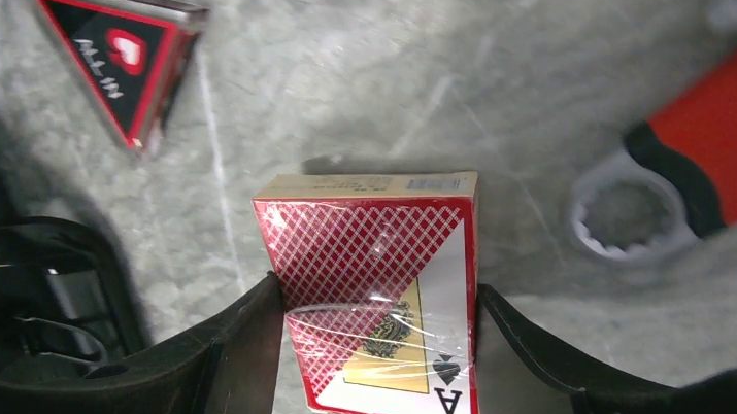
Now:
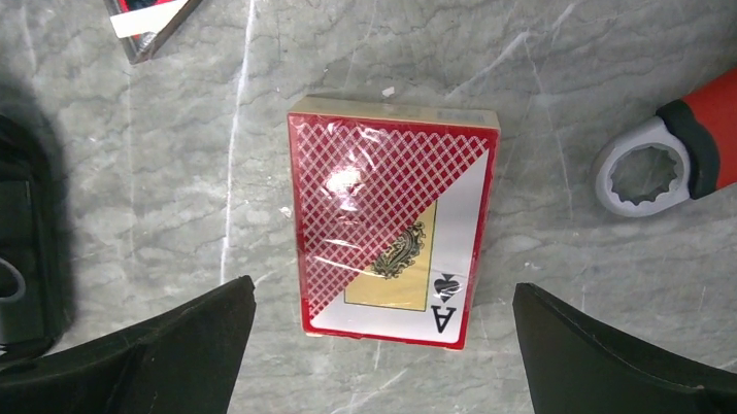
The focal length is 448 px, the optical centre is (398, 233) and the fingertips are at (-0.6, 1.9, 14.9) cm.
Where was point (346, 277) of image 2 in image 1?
[341, 357]
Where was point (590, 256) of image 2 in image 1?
[603, 310]
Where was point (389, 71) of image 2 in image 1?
[332, 140]
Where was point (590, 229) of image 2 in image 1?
[592, 279]
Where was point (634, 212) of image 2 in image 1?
[624, 260]
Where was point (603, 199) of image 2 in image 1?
[583, 247]
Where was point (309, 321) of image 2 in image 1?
[314, 399]
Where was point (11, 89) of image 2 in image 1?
[79, 198]
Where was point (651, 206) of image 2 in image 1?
[647, 251]
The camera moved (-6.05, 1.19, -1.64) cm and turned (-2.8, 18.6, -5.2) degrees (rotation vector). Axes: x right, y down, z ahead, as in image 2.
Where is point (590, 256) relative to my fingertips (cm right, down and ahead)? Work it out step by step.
In image 1: (603, 310)
Lens distortion: small
Corrected for the turn = (603, 310) rotated by (2.8, -18.6, 5.2) degrees = (438, 292)
Disparity in x = 438 - 590 = -152 px
Pixels from centre = 438 - 398 = 40 px
Depth = (focal length × move right - pixels from centre × move ahead) / disparity = (448 × (-6.05) - 40 × (-1.64)) / (-152) = (-2710.4 - (-65.6)) / (-152) = -2644.8 / (-152) = 17.4 cm
Right of the camera = (x - centre x) × depth / focal length = (590 - 398) × 17.4 / 448 = 7.5 cm
Down from the camera = (y - centre y) × depth / focal length = (256 - 233) × 17.4 / 448 = 0.9 cm
From the fingertips = (right, down, depth) - fingertips = (7.5, 0.9, 17.4) - (-0.6, 1.9, 14.9) = (8.1, -1.0, 2.5) cm
Between the fingers? no
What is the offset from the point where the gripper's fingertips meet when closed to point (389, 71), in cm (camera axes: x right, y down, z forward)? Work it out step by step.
In image 1: (332, 140)
Lens distortion: small
Corrected for the turn = (332, 140) rotated by (2.8, -18.6, 5.2) degrees = (180, 92)
Disparity in x = 180 - 389 = -209 px
Pixels from centre = 180 - 398 = -218 px
Depth = (focal length × move right - pixels from centre × move ahead) / disparity = (448 × (-6.05) - (-218) × (-1.64)) / (-209) = (-2710.4 - 357.52) / (-209) = -3067.92 / (-209) = 14.7 cm
Right of the camera = (x - centre x) × depth / focal length = (389 - 398) × 14.7 / 448 = -0.3 cm
Down from the camera = (y - centre y) × depth / focal length = (71 - 233) × 14.7 / 448 = -5.3 cm
From the fingertips = (right, down, depth) - fingertips = (-0.3, -5.3, 14.7) - (-0.6, 1.9, 14.9) = (0.3, -7.2, -0.2) cm
Between the fingers? no
